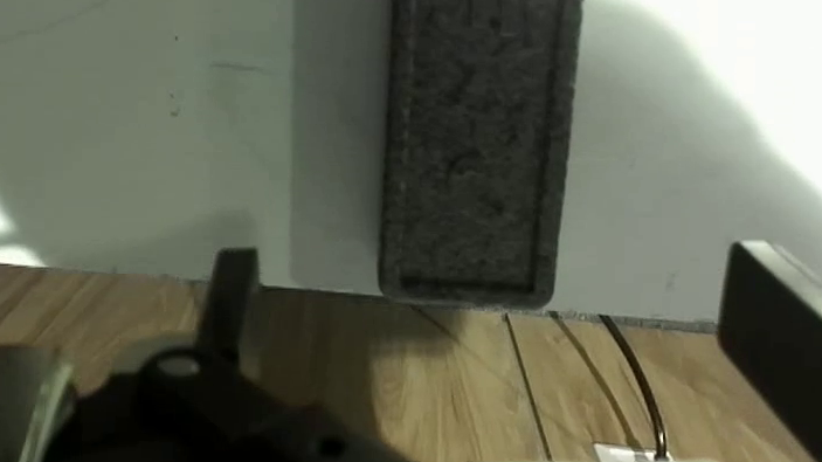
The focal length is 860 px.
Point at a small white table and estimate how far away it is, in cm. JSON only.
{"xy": [97, 84], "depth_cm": 26.5}
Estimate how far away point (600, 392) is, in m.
1.038
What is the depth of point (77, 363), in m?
1.046
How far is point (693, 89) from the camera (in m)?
0.252
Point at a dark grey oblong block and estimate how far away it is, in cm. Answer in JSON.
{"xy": [481, 74], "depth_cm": 23.6}
